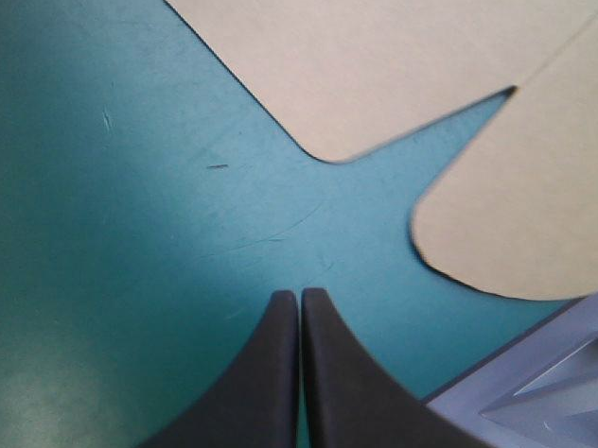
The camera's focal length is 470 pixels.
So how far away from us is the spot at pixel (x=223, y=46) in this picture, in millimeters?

That's 211 millimeters.

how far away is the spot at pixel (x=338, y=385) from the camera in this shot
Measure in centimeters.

It's roughly 7.6 centimeters from the lens.

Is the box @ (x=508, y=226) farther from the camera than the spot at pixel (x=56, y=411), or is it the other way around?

The box @ (x=508, y=226), by depth.

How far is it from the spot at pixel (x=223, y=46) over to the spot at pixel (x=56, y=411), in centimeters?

approx 16.6 centimeters

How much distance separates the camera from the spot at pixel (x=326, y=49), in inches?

The spot at pixel (x=326, y=49) sits about 8.5 inches away.

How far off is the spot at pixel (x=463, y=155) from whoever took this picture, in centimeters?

About 21.5 centimeters.

